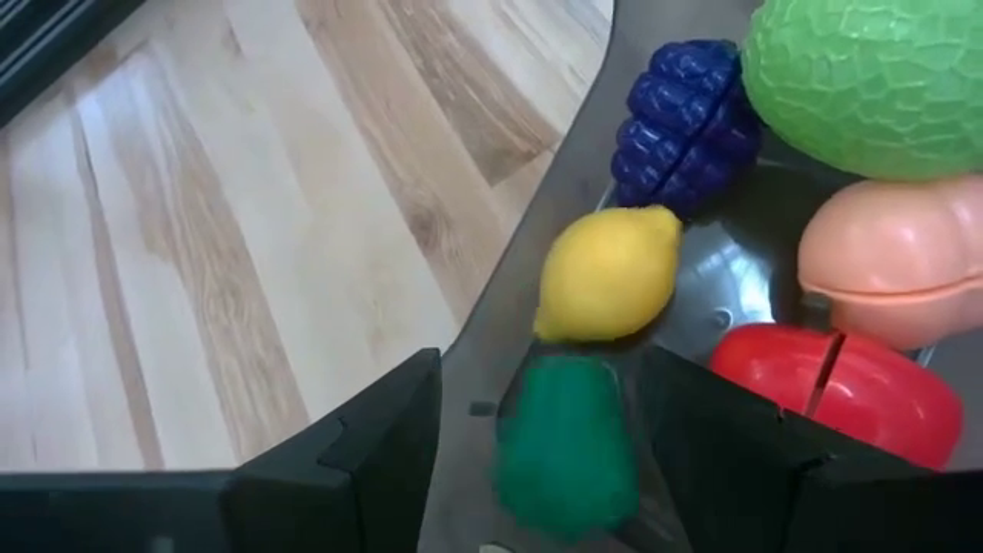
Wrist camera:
If a robot correctly reported which side of the yellow lemon the light green fruit at 865,66 is on, what did it report, right or left? -> right
Between the claim that the light green fruit at 865,66 is further left than the yellow lemon and the claim that the yellow lemon is further left than the light green fruit at 865,66, which is correct, the second claim or the first claim? -> the second claim
